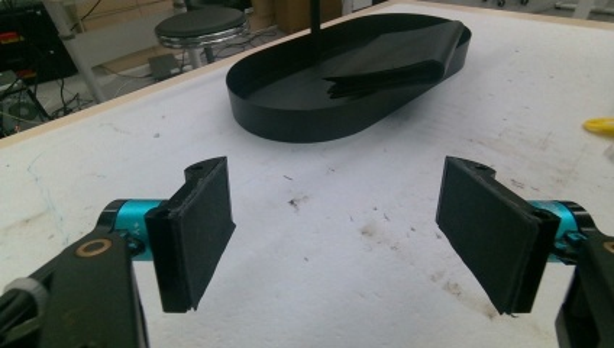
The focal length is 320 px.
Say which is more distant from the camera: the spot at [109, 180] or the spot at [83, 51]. The spot at [83, 51]
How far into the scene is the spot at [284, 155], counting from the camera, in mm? 244 millimetres
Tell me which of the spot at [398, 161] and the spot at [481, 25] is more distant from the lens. The spot at [481, 25]
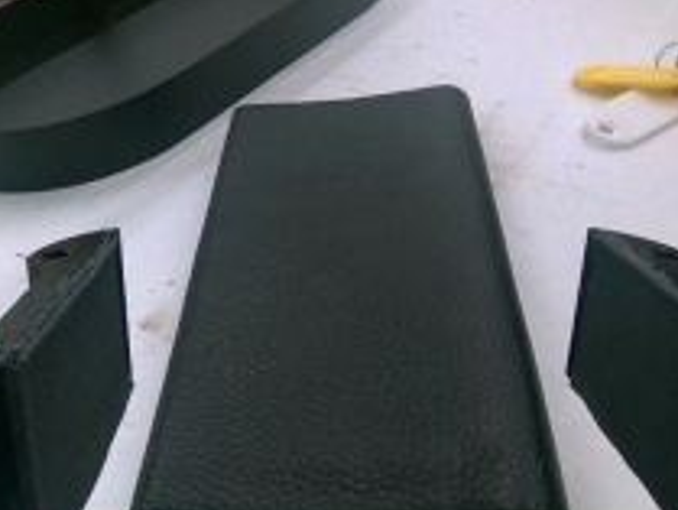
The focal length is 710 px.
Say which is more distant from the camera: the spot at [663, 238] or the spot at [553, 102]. The spot at [553, 102]
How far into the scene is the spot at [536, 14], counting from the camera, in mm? 372 millimetres
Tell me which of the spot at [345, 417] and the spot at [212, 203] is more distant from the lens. The spot at [212, 203]
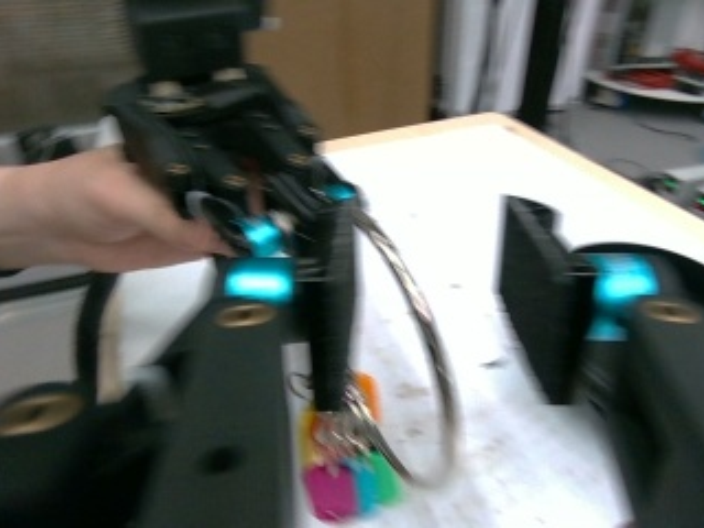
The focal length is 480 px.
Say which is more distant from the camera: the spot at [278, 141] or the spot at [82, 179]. The spot at [82, 179]
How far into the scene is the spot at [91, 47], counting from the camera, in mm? 1983 millimetres
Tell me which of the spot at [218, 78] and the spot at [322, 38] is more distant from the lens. The spot at [322, 38]
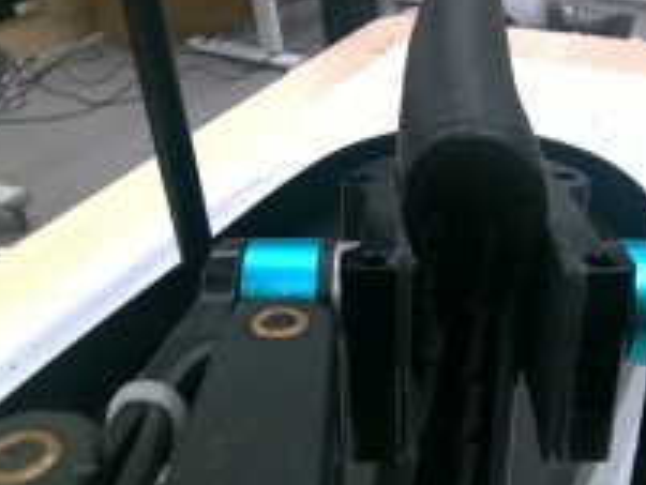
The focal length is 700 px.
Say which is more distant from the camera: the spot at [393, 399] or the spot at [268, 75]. The spot at [268, 75]
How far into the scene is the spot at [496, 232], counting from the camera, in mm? 89 millimetres
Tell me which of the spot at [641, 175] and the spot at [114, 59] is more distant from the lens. The spot at [114, 59]
